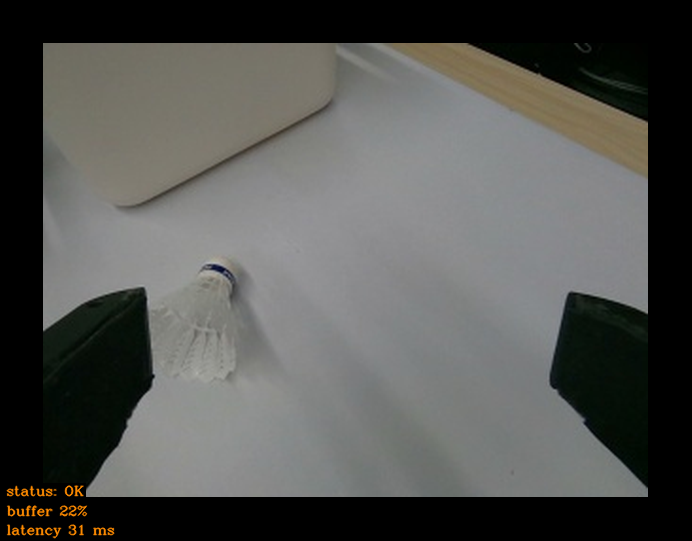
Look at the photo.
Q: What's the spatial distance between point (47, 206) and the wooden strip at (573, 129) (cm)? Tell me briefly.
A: roughly 48.7 cm
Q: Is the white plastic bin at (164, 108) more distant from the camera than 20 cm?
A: yes
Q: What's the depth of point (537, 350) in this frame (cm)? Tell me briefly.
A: Roughly 25.0 cm from the viewpoint.
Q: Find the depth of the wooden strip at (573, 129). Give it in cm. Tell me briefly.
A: About 40.5 cm.
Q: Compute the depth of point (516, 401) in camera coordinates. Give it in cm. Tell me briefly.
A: Close to 23.3 cm.
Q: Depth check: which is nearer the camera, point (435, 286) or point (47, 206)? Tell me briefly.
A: Point (435, 286), it seems.
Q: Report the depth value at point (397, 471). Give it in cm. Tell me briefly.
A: About 21.4 cm from the camera.
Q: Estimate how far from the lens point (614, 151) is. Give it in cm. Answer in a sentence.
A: It's about 38.4 cm away.
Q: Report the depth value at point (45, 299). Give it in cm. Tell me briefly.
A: Maybe 28.5 cm.
